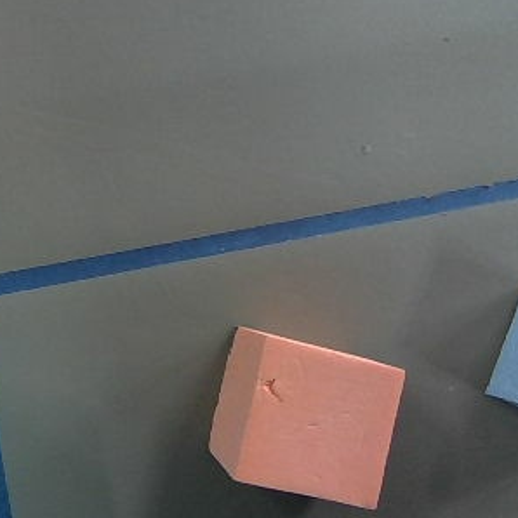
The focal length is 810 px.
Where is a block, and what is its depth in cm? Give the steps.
Location: (305, 416)
Opposite edges: (220, 399), (390, 439)
Size in the image = √((390 - 220)² + (439 - 399)²) = 175 px
Actual size ≈ 7.7 cm
Distance from the camera = focal length × actual size / size in the image = 810 × 7.7 / 175 = 35.6 cm
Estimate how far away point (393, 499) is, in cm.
39.9
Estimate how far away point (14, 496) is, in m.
0.376
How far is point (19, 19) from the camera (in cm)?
38.6
